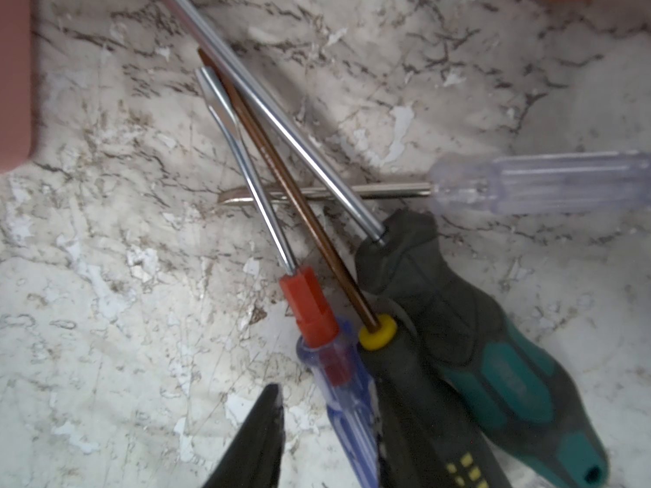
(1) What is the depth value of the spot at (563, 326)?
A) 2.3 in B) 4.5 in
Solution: B) 4.5 in
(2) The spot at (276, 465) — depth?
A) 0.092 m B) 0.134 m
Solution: A) 0.092 m
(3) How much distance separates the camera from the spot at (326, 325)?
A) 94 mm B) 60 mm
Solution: A) 94 mm
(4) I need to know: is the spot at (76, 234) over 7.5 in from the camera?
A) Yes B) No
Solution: B) No
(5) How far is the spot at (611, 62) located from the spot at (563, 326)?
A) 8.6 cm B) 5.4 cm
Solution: A) 8.6 cm
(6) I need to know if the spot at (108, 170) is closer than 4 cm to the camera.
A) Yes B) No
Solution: B) No
